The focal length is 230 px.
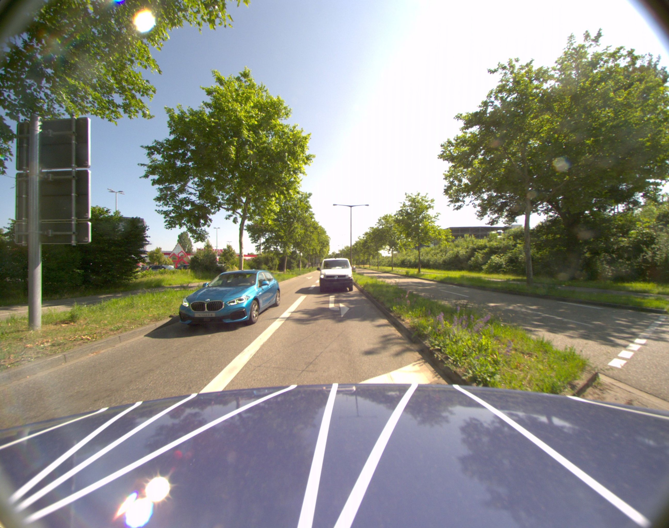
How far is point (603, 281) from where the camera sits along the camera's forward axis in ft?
61.6

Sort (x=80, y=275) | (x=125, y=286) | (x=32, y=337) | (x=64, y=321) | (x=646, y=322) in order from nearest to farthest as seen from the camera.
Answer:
(x=32, y=337)
(x=64, y=321)
(x=646, y=322)
(x=80, y=275)
(x=125, y=286)

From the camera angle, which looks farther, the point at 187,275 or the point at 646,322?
the point at 187,275

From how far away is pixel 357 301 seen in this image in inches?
427

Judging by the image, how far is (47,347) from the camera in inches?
185

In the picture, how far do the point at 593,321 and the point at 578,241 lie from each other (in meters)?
20.1

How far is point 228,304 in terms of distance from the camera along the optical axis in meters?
5.70

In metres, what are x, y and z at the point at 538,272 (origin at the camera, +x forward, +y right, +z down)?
(25.43, 21.96, 0.61)

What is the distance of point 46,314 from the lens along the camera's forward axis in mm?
8134

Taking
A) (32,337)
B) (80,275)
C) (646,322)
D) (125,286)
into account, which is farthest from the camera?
(125,286)

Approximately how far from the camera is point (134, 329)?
5.94 m

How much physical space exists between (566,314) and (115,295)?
2137cm

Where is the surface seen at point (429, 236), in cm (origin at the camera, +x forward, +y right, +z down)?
(2985, 1190, -388)

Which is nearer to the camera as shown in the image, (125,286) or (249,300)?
(249,300)

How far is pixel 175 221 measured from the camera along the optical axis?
14.3 meters

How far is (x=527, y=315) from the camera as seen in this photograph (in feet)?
27.4

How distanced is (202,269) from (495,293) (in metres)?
27.6

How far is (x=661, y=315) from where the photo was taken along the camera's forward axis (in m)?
7.87

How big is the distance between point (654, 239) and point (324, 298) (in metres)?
26.1

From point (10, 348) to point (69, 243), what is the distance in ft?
7.38

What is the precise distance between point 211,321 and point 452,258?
45691 millimetres

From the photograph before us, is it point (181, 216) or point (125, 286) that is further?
point (125, 286)

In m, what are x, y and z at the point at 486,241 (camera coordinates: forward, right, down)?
(43.17, 27.75, -4.54)
